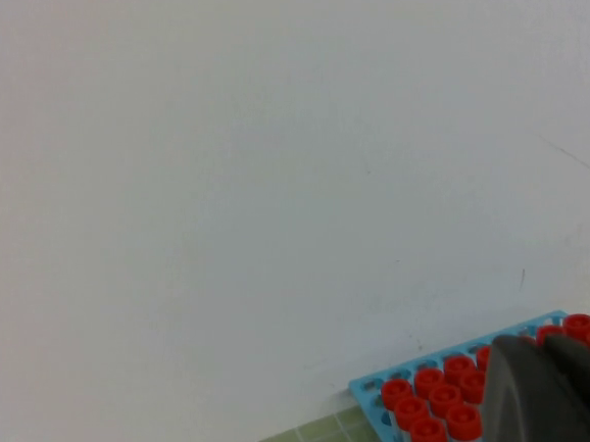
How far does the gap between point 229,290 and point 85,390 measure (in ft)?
0.614

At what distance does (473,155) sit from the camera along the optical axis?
27.12 inches

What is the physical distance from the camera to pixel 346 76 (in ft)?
2.077

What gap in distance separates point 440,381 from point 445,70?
0.317 metres

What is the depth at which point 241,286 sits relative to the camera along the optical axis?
677 mm

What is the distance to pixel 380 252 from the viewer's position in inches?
27.53

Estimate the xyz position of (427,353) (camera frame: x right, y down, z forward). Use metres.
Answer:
(0.160, 0.161, 0.754)

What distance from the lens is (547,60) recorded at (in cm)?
67.8

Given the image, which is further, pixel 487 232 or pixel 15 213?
pixel 487 232

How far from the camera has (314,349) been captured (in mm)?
719

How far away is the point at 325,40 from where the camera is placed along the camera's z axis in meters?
0.617

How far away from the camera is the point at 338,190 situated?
26.28 inches

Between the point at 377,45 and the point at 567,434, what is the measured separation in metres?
0.590

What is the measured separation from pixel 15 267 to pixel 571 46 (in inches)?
24.54

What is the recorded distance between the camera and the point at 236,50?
0.600 metres

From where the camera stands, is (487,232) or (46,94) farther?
(487,232)

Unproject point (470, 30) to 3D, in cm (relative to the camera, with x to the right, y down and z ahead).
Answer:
(18.2, -19.8, 64.8)

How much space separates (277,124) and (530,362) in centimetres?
54.9

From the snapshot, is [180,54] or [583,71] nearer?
[180,54]

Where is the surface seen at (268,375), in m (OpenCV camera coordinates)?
(-0.030, 0.178, 0.717)

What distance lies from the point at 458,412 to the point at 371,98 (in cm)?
31.9
